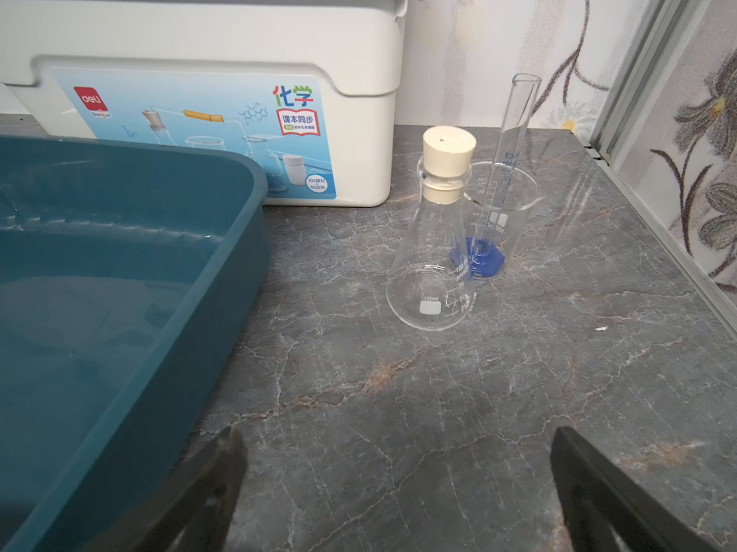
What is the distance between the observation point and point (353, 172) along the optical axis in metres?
0.258

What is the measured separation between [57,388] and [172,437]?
108 mm

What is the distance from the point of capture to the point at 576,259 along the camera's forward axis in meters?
0.251

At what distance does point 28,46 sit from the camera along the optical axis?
0.193 m

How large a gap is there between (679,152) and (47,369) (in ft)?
1.967

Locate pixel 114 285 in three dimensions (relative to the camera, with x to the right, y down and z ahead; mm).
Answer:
(-192, 7, 255)

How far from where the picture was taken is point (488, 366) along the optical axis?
0.195 m

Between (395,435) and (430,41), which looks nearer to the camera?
(395,435)

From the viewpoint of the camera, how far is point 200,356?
0.537 ft

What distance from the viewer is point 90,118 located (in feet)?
0.757

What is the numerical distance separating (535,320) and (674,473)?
3.94 inches

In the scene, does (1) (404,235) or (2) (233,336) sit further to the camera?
(1) (404,235)

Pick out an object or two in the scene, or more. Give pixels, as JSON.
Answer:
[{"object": "corked flask", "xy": [432, 268]}]

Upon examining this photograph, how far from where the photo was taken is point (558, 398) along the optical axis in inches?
7.07

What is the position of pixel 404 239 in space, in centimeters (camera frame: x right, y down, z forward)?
(3.3, -3.0, 27.2)

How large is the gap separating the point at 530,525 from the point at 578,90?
18.33 inches

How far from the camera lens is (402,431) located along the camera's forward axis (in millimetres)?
175

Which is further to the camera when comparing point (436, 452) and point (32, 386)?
point (32, 386)
